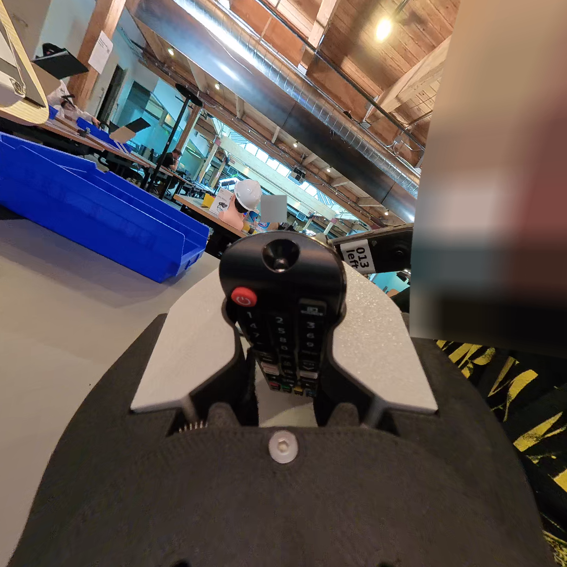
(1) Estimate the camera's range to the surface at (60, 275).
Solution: 0.30 m
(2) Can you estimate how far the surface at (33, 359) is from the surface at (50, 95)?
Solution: 3.19 m
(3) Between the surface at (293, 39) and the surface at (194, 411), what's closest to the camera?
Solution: The surface at (194, 411)
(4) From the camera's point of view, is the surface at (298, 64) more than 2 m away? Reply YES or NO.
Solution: YES
